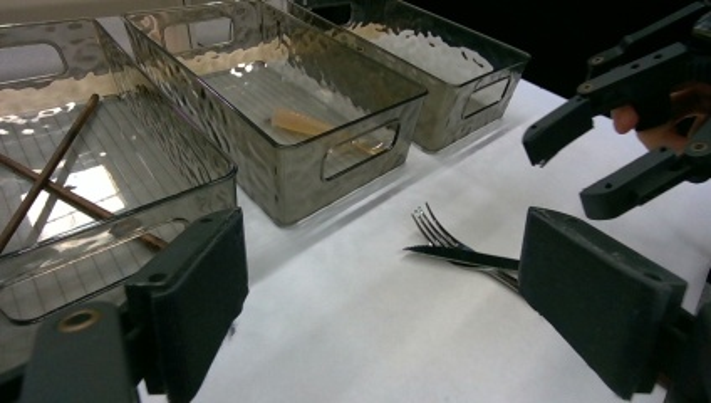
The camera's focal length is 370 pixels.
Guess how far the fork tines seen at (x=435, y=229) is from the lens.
29.5 cm
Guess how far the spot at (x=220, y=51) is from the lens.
42.8 cm
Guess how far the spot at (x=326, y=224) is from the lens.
28.6 cm
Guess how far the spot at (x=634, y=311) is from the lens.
6.7 cm
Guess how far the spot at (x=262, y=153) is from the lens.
24.3 cm
